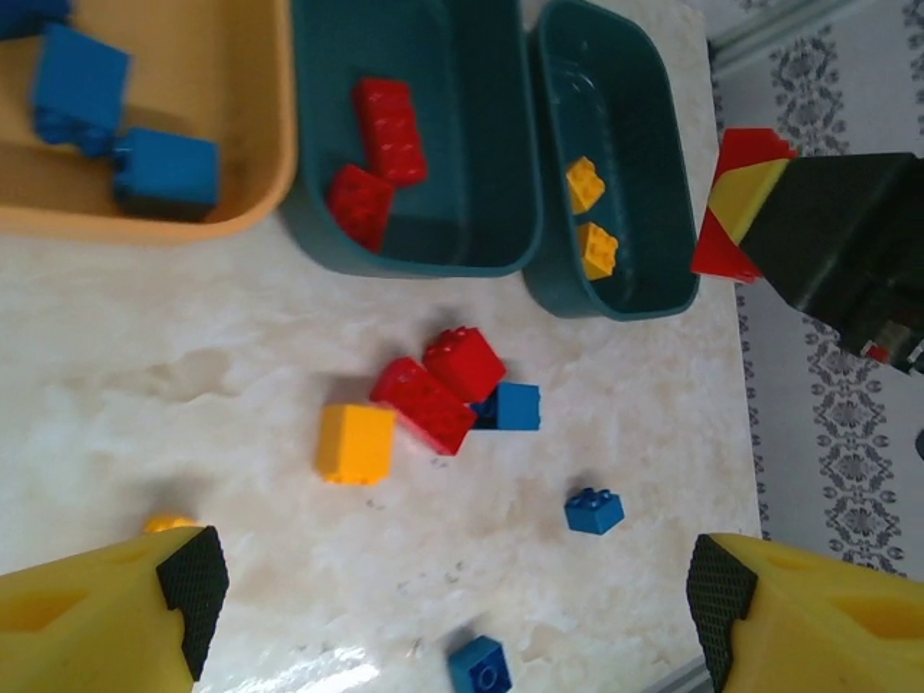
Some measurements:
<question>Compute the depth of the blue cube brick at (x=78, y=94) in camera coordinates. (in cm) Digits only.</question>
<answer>24.1</answer>
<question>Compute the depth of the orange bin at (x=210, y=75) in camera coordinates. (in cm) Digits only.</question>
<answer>30.9</answer>
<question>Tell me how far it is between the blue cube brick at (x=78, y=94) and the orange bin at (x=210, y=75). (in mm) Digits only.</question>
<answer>84</answer>
